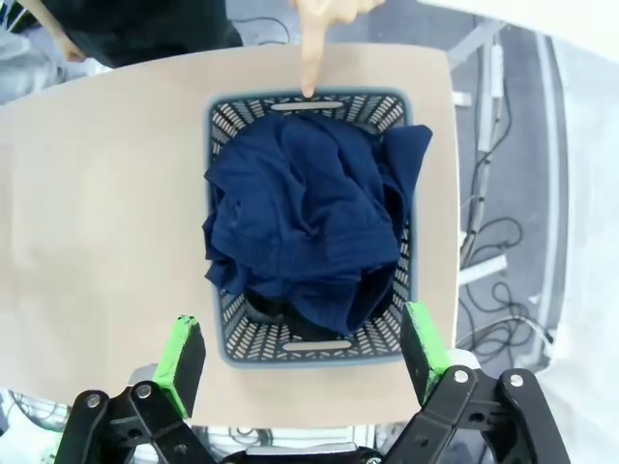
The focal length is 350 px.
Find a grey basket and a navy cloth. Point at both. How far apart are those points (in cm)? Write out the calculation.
Grey basket: pixel (250, 343), depth ≈ 43.0 cm
Navy cloth: pixel (312, 190), depth ≈ 31.2 cm
Gap across the image ≈ 19.1 cm
Depth gap = 43.0 - 31.2 = 11.8 cm
Total distance = sqrt(gap across the image^2 + depth gap^2) = sqrt(19.1^2 + 11.8^2) = 22.5 cm
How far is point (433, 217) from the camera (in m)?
0.486
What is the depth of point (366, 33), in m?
1.283
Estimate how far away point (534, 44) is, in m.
1.278
